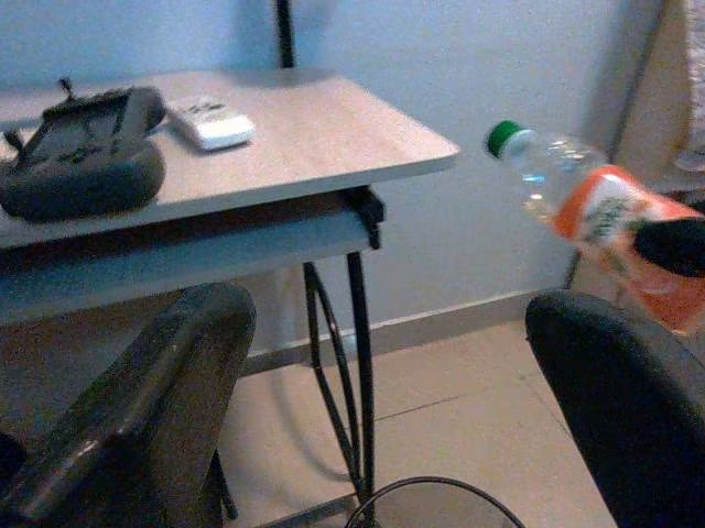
How much distance separates the camera from point column 325, row 79 in millimeters? Answer in JSON.
Answer:
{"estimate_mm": 556}
How much distance separates the camera from point column 593, row 336 in millimeters? Answer in JSON.
Answer:
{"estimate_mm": 78}
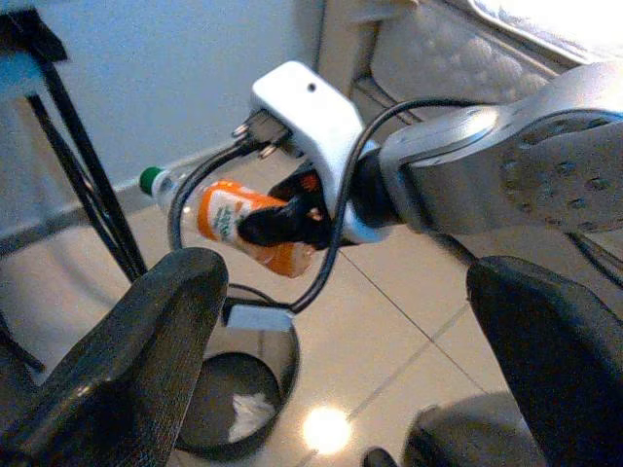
How much distance separates the camera from point column 493, row 319 in millimeters? Answer in JSON.
Answer:
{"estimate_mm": 91}
How much distance separates the camera from point column 410, row 75 in millimeters? Answer in JSON.
Answer:
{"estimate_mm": 905}
